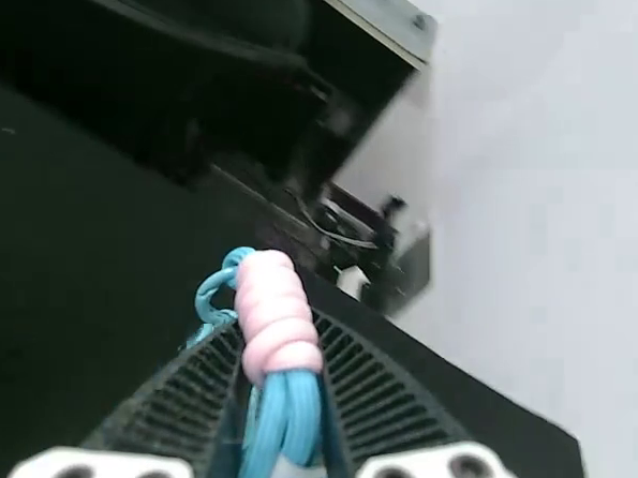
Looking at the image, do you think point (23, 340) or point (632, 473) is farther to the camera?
point (632, 473)

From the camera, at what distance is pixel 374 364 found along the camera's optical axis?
0.348ft

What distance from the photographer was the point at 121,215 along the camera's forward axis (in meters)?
0.474

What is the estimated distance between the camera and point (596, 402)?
65.9 cm

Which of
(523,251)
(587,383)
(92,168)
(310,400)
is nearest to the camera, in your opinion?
(310,400)

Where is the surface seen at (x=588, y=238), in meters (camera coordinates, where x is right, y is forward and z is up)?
(0.439, 0.798, 0.001)

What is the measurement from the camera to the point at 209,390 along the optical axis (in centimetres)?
9.6

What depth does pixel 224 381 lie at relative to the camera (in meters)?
0.099

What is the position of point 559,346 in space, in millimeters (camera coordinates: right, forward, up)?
(367, 749, -164)

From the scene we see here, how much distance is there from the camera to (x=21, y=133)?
0.480m

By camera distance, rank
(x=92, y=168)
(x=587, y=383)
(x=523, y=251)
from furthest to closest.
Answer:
(x=523, y=251), (x=587, y=383), (x=92, y=168)

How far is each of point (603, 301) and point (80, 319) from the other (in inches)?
27.21

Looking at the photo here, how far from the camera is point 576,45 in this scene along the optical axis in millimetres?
1024

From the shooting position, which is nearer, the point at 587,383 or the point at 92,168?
the point at 92,168

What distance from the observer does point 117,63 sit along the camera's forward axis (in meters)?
0.645

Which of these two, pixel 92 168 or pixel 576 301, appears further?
pixel 576 301

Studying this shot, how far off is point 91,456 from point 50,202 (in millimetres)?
431

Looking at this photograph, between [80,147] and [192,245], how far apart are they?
0.158 metres

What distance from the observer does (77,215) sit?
45.0 cm

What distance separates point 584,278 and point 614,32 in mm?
517

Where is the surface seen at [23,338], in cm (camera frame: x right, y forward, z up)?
(-21.6, 35.6, -7.2)

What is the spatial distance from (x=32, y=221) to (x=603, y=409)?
705 millimetres

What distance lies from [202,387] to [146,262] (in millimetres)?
382
